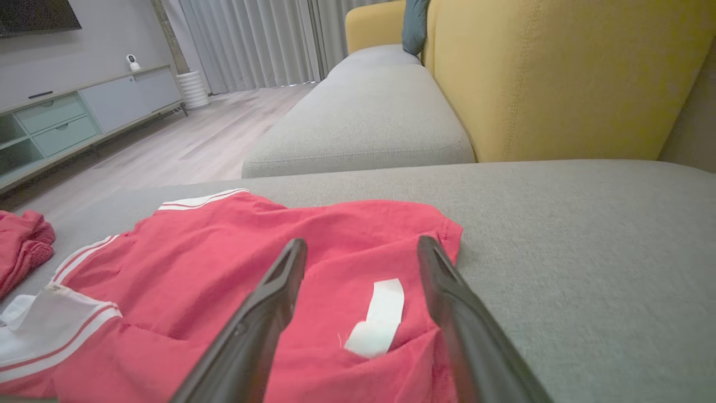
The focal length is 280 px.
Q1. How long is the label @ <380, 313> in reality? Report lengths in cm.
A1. 6.1

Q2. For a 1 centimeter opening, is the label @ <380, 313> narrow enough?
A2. No.

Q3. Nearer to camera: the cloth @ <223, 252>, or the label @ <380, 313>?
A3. label

